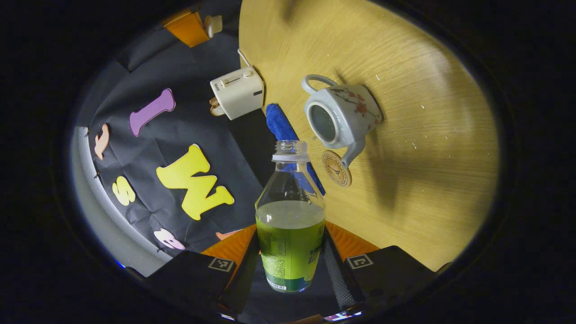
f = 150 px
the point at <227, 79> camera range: 32.7 centimeters
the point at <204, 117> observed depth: 51.3 centimeters
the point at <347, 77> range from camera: 12.2 centimeters
